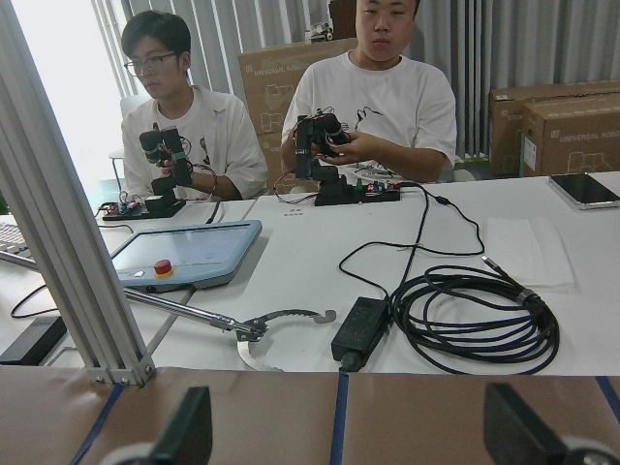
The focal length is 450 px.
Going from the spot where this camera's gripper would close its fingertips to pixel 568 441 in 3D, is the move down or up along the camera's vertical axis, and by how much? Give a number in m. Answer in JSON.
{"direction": "down", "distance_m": 0.111}

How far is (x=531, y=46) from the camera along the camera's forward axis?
2916 mm

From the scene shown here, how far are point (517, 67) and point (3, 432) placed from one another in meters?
3.300

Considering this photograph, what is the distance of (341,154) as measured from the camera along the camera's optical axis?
45.96 inches

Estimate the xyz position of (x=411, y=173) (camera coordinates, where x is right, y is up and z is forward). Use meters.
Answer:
(0.288, 0.171, 1.310)

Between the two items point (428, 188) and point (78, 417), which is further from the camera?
point (428, 188)

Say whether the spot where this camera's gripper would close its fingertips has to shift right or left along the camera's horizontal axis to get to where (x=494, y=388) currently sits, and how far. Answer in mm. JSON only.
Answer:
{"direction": "right", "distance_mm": 44}

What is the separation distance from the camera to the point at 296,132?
1.086 meters

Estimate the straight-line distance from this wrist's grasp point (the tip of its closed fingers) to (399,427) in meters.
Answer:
0.271

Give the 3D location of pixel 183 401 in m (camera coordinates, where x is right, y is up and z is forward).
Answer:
(-0.038, -0.050, 0.134)

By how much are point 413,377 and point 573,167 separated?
2367 millimetres

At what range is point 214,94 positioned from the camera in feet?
4.919

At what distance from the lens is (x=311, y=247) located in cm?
87.6

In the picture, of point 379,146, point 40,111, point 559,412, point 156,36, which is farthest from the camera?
point 156,36

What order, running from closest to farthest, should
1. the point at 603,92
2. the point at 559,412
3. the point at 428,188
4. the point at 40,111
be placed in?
the point at 40,111 → the point at 559,412 → the point at 428,188 → the point at 603,92

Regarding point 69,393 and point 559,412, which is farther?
point 69,393

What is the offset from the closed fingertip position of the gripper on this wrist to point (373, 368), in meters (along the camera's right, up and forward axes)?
(0.065, -0.113, 0.405)

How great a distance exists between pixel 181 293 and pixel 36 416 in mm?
333

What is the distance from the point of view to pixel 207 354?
2.100 ft

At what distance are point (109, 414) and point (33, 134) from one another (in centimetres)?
28.1

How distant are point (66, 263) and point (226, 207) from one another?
715 millimetres

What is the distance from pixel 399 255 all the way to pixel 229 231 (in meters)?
0.351

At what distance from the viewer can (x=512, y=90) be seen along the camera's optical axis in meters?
2.933

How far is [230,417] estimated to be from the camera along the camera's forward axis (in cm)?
43.3

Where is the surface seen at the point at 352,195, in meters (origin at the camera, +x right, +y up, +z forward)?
(0.093, 0.087, 1.049)

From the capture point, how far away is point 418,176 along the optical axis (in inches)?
52.04

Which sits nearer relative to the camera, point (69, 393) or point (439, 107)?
point (69, 393)
